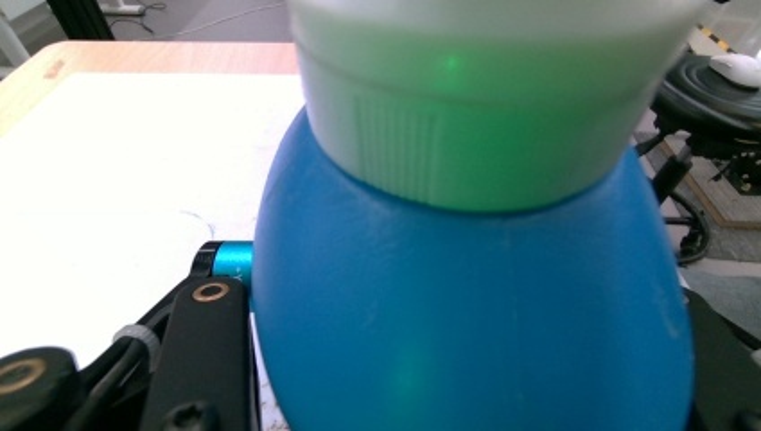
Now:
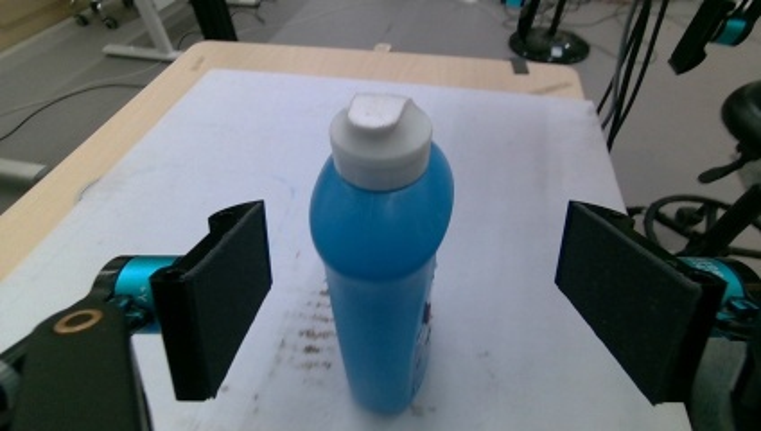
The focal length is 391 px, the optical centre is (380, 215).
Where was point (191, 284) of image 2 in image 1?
on the gripper
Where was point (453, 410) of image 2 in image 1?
out of view
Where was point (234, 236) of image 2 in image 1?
on the gripper
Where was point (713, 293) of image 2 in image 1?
on the gripper
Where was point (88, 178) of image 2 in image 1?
out of view
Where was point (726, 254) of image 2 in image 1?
hidden
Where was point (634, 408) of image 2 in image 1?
out of view
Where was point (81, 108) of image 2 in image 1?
out of view
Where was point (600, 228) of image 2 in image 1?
on the gripper
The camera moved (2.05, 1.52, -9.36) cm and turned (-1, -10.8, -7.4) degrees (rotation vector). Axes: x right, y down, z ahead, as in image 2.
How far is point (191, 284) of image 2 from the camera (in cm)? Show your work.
Match in image 1: it moves with the camera, so can't triangulate
Estimated depth ≈ 6.8 cm
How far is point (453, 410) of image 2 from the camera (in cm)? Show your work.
Match in image 1: out of view, so can't triangulate
Estimated depth ≈ 24.3 cm
